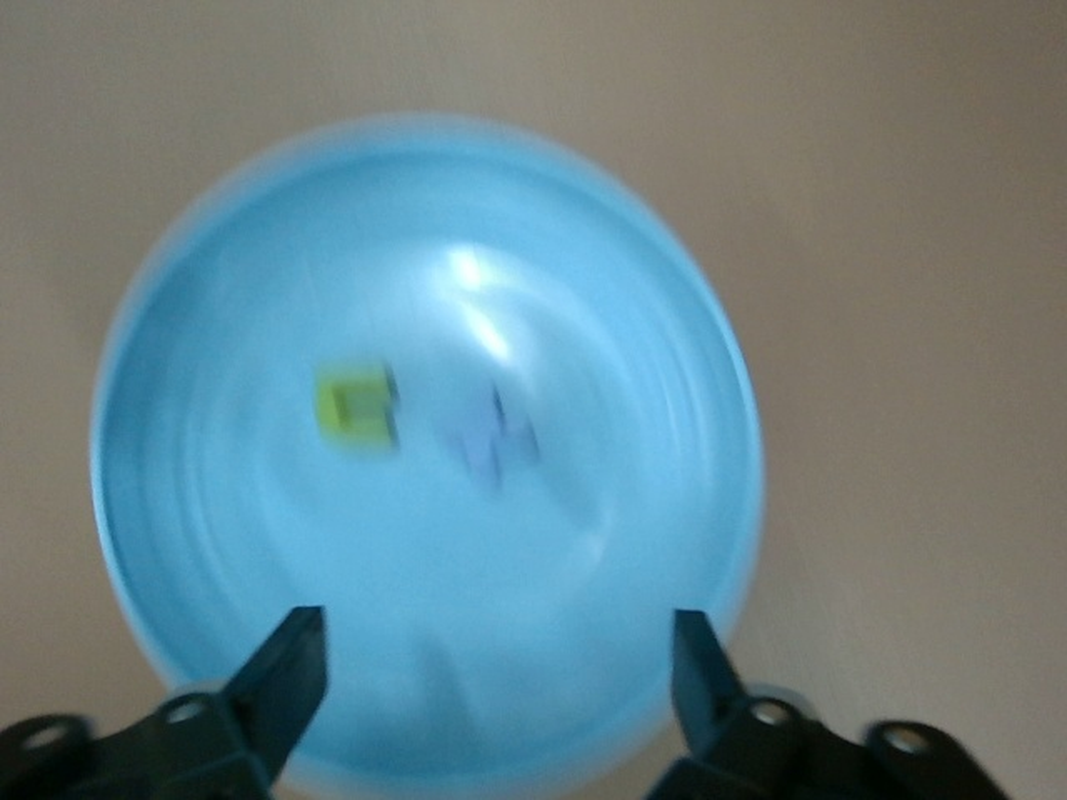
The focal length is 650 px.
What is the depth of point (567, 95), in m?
0.210
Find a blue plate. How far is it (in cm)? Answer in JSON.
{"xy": [427, 452], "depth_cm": 20.8}
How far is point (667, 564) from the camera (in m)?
0.198
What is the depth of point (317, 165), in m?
0.190
